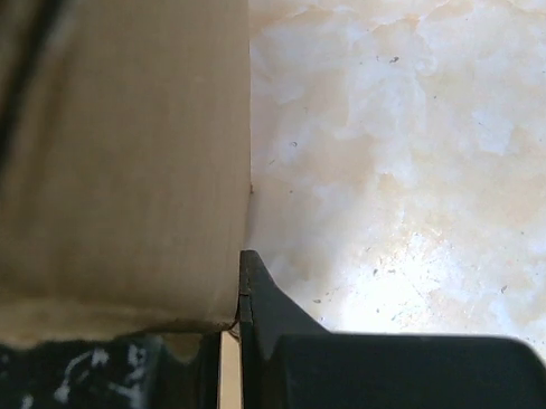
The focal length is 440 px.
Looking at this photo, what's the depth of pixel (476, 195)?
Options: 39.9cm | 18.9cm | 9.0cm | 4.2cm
18.9cm
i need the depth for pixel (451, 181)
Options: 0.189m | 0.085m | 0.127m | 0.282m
0.189m
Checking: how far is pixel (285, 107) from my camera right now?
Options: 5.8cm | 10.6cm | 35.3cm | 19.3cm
19.3cm
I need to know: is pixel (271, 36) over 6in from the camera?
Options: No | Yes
Yes
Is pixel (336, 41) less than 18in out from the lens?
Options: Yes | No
Yes
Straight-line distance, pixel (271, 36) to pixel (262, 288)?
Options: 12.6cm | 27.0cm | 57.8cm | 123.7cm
12.6cm
